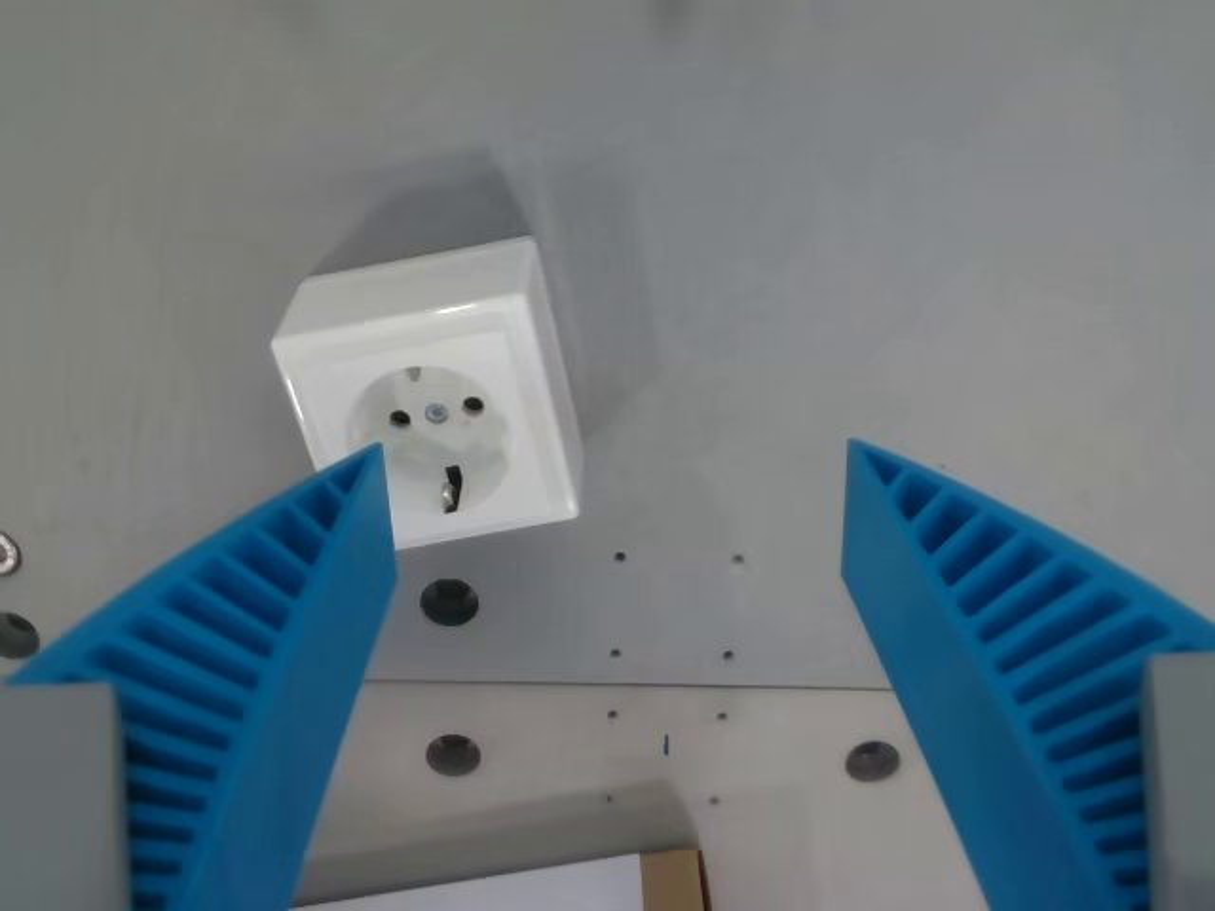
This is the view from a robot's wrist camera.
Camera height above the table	300 mm
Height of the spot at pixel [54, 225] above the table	0 mm
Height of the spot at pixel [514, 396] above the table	49 mm
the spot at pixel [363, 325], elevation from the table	44 mm
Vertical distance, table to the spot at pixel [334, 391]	47 mm
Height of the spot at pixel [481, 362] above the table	48 mm
